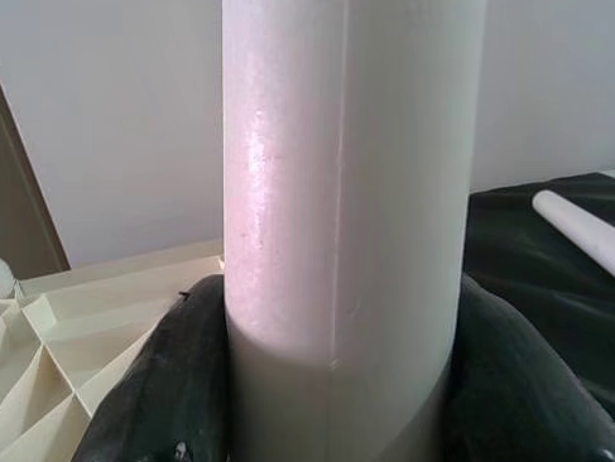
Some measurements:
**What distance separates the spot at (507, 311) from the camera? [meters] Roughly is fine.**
About 0.07 meters from the camera.

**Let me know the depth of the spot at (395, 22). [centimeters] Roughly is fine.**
Roughly 6 centimeters.

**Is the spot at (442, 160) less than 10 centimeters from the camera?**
yes

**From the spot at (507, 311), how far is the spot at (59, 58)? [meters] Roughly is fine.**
I get 0.63 meters.

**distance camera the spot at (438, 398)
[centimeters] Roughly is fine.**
Approximately 7 centimeters.

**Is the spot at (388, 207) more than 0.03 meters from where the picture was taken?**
yes

